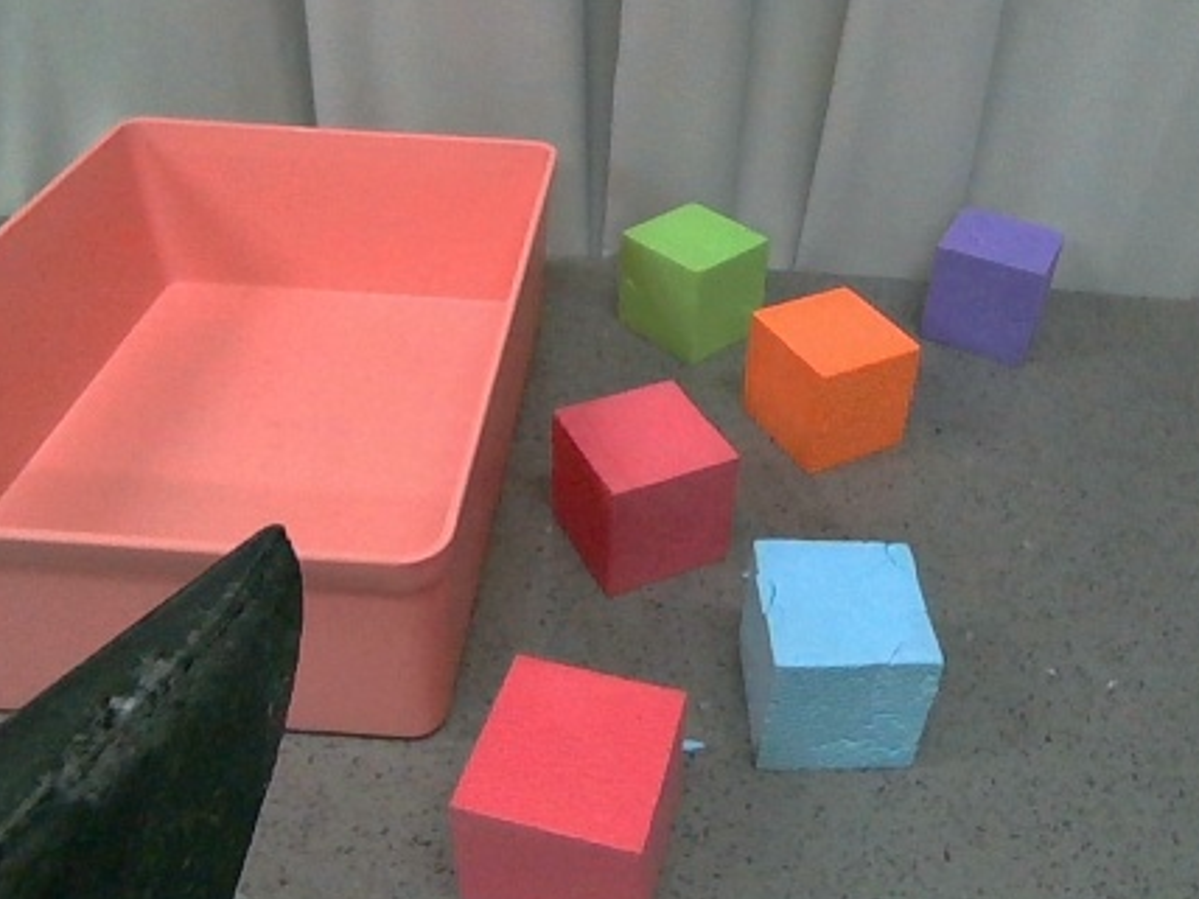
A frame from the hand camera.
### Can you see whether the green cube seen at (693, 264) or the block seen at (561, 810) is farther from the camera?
The green cube

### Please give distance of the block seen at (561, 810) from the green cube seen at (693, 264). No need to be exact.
34 cm

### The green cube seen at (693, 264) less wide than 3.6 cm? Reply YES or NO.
NO

